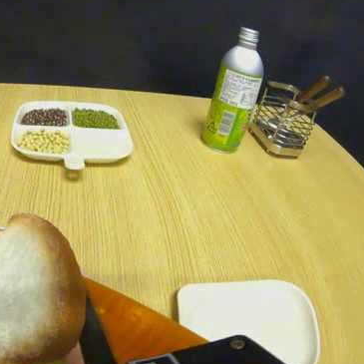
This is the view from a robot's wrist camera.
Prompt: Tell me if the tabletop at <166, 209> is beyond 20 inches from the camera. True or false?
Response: False

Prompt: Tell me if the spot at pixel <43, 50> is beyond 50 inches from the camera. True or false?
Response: False

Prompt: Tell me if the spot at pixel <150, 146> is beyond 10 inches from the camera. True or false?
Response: True

